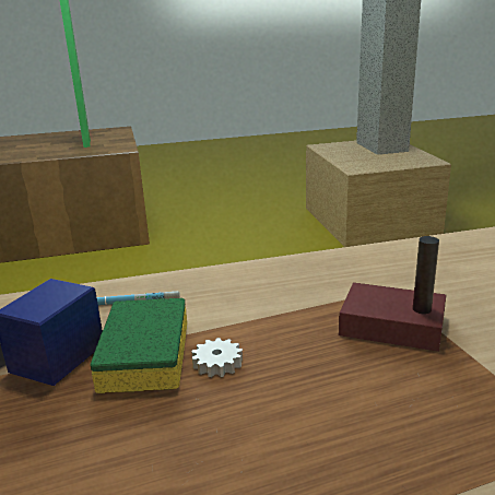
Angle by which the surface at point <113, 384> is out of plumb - 0 deg
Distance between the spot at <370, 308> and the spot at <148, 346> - 177 millimeters
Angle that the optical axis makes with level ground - 24 deg
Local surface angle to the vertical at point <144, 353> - 90 deg
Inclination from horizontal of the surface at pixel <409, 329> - 89 deg
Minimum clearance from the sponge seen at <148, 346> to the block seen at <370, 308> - 124 millimeters
